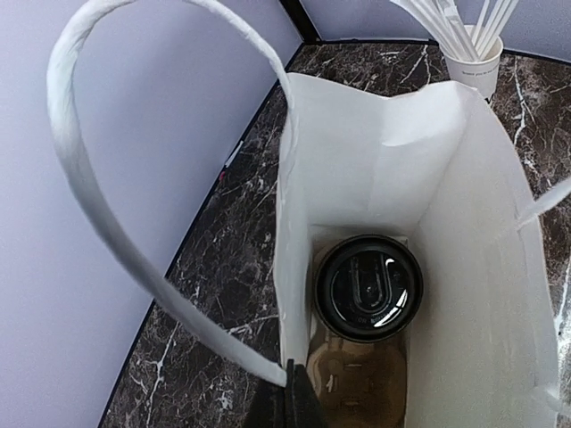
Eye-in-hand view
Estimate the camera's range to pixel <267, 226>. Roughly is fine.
0.49 metres.

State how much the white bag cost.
Can't tell from the photo

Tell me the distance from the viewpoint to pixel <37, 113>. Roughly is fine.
0.34 metres.

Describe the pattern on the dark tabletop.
Marble-like with white veins

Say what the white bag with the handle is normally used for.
It is normally used for carrying items from one place to another.

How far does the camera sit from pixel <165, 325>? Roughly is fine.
0.51 metres.

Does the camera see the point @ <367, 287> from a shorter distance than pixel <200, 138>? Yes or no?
Yes.

